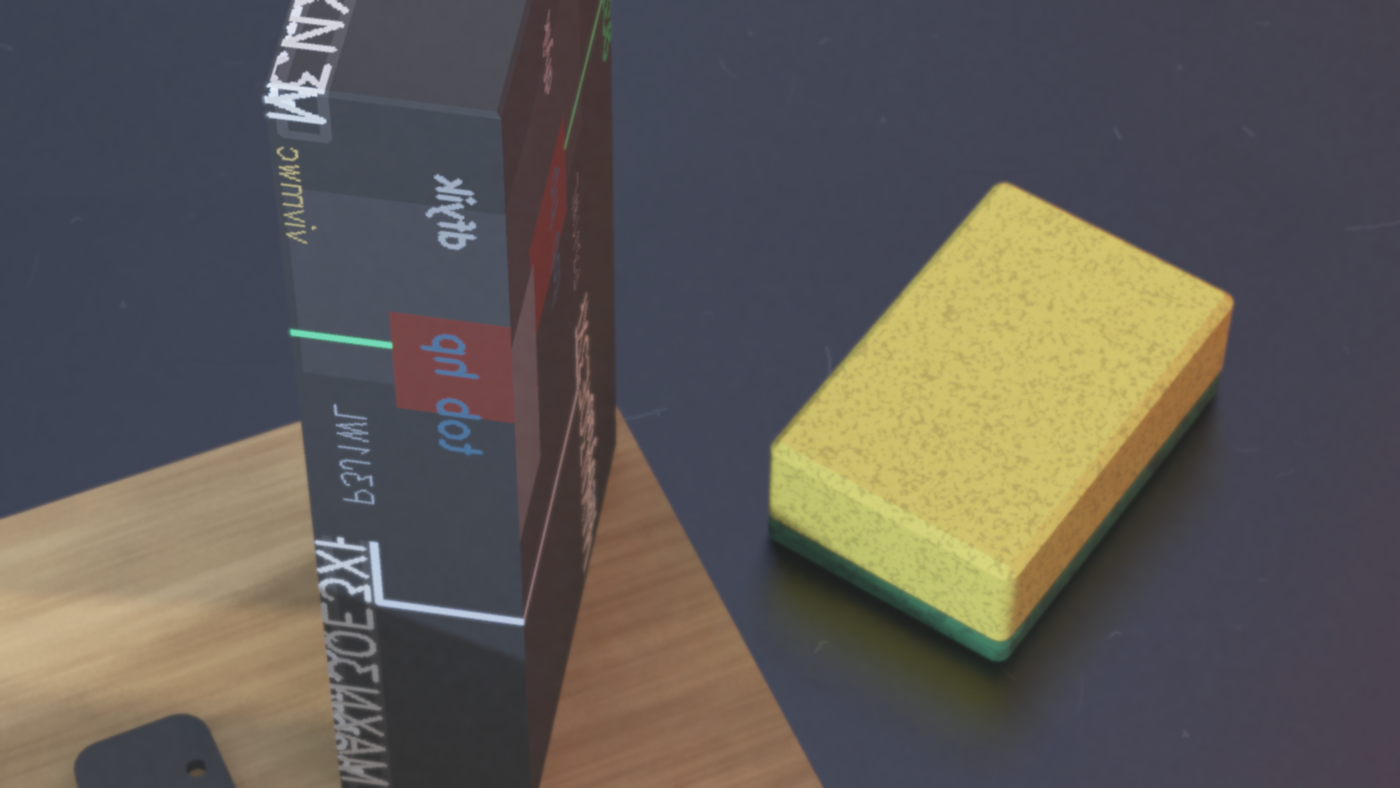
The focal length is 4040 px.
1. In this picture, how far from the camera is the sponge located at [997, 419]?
Approx. 31.3 in.
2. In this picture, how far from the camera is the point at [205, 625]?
Approx. 31.5 in.
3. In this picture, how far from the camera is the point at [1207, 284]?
Approx. 32.3 in.
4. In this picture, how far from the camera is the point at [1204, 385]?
Approx. 32.6 in.
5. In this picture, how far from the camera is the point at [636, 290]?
Approx. 33.7 in.
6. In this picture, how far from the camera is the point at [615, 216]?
Approx. 34.2 in.
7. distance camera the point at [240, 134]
Approx. 34.7 in.
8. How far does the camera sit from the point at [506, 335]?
Approx. 25.9 in.
